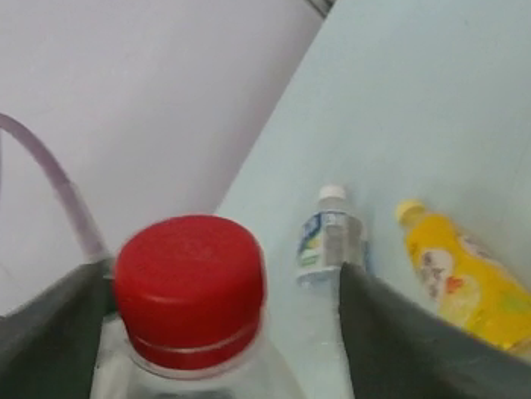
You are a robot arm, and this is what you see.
Need the farther of the yellow bottle near 480,296 and the red cap near 190,279 from the camera.
the yellow bottle
2 inches wide hole, the red cap near 190,279 pass or not
(yes/no)
yes
